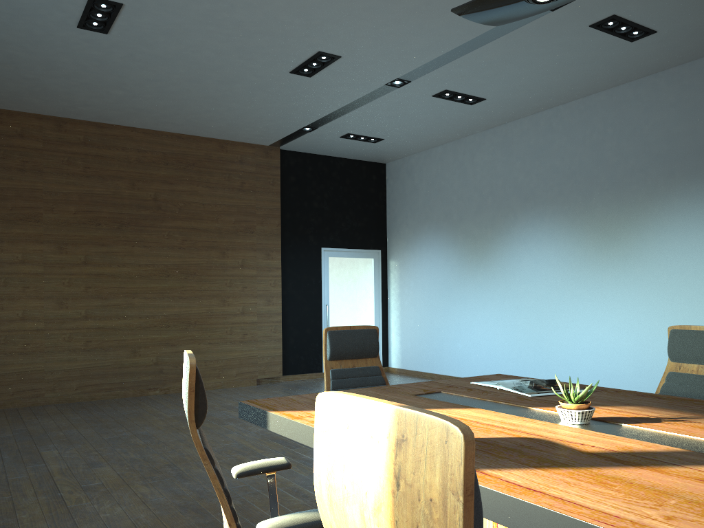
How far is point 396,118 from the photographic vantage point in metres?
8.16

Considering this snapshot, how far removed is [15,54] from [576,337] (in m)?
6.86

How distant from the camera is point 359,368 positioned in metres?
3.81

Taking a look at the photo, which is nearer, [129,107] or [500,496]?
[500,496]

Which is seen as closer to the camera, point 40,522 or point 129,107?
point 40,522

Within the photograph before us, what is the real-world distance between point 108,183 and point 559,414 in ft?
24.2

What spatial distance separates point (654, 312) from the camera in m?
6.64

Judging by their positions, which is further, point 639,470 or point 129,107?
point 129,107

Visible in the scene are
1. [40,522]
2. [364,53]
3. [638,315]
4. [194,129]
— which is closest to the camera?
[40,522]

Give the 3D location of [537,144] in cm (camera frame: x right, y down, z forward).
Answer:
(243, -194, 799)

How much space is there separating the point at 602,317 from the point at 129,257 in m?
6.17

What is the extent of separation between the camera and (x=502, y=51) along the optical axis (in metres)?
6.00

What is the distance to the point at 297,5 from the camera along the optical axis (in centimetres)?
500

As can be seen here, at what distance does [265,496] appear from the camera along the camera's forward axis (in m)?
4.01

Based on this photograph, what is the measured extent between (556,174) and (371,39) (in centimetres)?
329

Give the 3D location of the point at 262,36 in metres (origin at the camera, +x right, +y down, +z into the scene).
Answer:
(-0.82, -2.35, 5.59)

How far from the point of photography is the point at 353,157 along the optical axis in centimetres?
1033

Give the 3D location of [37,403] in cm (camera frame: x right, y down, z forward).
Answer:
(-397, 141, 769)

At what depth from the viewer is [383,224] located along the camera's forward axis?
10794 millimetres

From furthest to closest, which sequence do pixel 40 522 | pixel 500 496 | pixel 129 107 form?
pixel 129 107 > pixel 40 522 > pixel 500 496

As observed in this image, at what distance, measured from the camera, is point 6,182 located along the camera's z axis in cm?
757

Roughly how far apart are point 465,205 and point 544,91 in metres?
2.32

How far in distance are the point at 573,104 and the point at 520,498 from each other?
706 centimetres
